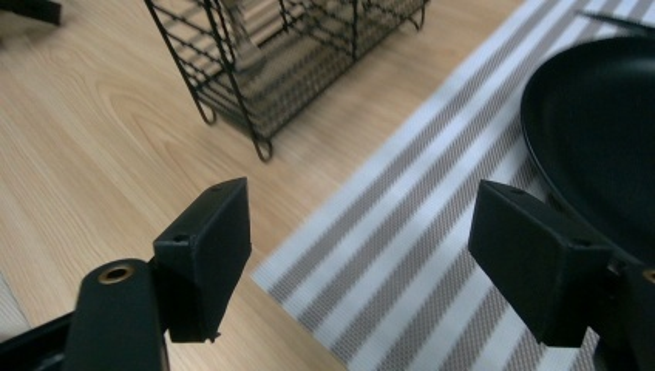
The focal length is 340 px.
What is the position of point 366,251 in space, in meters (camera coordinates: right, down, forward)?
(0.023, 0.039, 0.197)

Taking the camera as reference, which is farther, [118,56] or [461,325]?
[118,56]

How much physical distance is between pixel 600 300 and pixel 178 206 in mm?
220

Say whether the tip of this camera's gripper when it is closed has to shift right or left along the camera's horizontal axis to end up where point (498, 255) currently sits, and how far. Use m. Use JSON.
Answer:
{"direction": "right", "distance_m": 0.037}

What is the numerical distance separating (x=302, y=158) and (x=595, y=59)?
227 millimetres

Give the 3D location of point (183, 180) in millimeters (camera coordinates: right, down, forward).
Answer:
(-101, -4, 236)

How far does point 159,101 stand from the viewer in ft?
0.934

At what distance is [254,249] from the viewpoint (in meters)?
0.203

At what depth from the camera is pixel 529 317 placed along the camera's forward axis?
7.7 cm

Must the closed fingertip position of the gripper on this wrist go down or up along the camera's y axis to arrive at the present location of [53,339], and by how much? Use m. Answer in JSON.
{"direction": "down", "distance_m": 0.020}

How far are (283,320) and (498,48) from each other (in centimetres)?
28.3

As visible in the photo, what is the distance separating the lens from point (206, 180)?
0.234 meters

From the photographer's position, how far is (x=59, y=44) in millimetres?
347

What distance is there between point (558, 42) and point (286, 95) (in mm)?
243

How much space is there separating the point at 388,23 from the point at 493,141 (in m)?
0.163

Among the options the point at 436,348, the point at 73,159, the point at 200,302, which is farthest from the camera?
the point at 73,159

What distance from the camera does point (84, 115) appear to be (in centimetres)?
28.2

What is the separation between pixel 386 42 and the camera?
1.014ft

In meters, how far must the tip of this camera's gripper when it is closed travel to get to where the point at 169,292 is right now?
0.062

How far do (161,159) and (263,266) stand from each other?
4.72 inches

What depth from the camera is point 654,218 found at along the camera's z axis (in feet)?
0.613

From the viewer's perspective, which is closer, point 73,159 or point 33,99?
point 73,159

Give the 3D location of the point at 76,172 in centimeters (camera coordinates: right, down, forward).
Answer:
(-18.5, -0.9, 24.6)

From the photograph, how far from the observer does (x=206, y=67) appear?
11.91 inches

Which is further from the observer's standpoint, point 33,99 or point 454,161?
point 33,99

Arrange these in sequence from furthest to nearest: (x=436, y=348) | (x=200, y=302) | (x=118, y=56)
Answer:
(x=118, y=56) → (x=436, y=348) → (x=200, y=302)

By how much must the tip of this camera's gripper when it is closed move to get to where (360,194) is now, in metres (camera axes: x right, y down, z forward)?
(0.013, -0.001, 0.107)
